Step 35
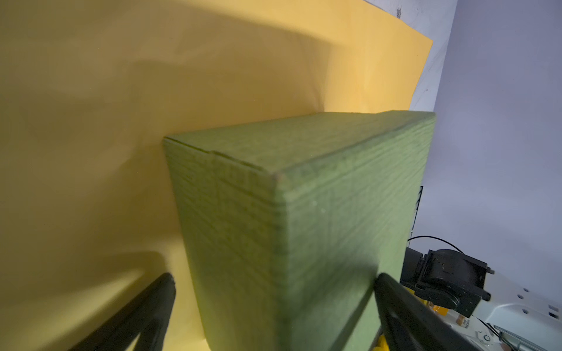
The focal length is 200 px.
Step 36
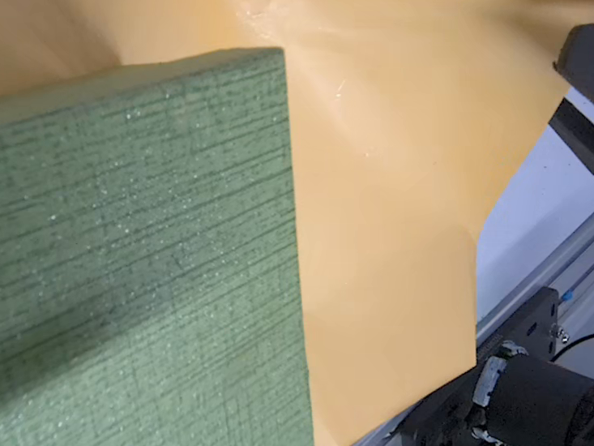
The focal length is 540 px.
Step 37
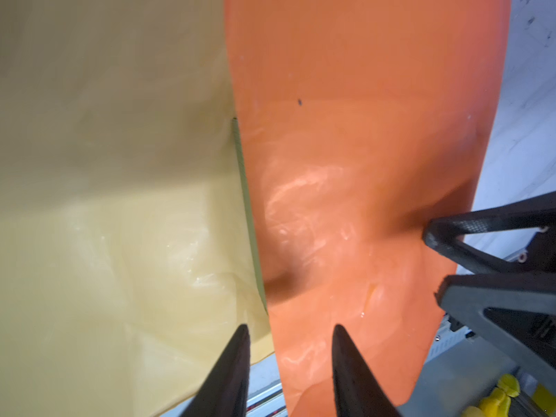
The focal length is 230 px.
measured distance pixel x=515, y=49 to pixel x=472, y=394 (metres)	0.68
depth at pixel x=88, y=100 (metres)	0.12
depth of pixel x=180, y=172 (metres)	0.15
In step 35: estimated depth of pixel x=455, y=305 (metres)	0.30
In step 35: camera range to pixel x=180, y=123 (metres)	0.09
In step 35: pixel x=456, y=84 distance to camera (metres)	0.49
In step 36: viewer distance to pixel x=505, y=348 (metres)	0.45
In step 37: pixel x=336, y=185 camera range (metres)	0.09
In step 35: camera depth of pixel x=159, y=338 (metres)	0.08
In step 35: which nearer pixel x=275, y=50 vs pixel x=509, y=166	pixel x=275, y=50
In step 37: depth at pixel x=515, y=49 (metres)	0.21
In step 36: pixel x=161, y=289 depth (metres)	0.12
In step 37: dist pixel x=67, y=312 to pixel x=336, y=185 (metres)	0.17
